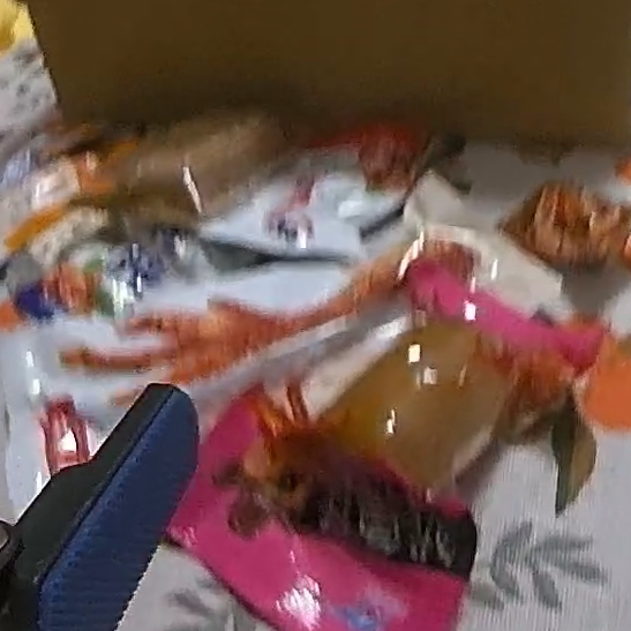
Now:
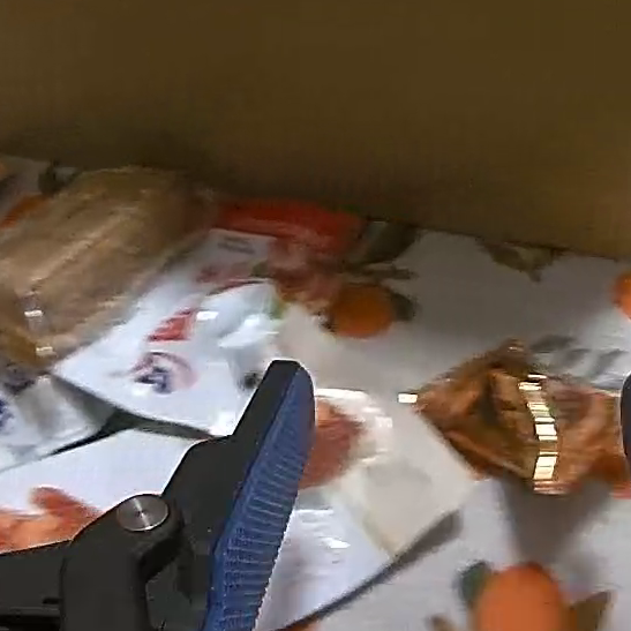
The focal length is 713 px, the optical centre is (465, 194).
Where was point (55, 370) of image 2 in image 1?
[201, 233]
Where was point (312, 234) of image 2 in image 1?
[389, 140]
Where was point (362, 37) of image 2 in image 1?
out of view
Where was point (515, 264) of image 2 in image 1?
[539, 161]
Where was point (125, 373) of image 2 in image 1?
[259, 232]
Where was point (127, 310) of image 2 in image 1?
[246, 198]
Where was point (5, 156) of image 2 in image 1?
[91, 120]
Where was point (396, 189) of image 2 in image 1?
[448, 111]
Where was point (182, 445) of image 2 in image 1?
[318, 266]
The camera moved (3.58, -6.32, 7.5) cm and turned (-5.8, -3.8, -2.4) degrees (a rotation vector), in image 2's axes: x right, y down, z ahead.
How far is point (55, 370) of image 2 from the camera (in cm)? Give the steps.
Match in image 1: (201, 233)
Lens distortion: too large to triangulate
Depth ≈ 16.5 cm
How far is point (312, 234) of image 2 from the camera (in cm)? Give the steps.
Match in image 1: (389, 140)
Lens distortion: small
With the camera's turn undone = (389, 140) rotated by (5.8, 3.8, 2.4) degrees = (440, 65)
Parallax in y = 65 − 234 = -169 px
Pixels from centre = 65 − 194 = -129 px
Depth = (focal length × move down − pixels from centre × move ahead) / parallax = (713 × (-6.32) − (-129) × 7.5) / (-169) = (-4506.16 − (-967.5)) / (-169) = -3538.66 / (-169) = 20.9 cm
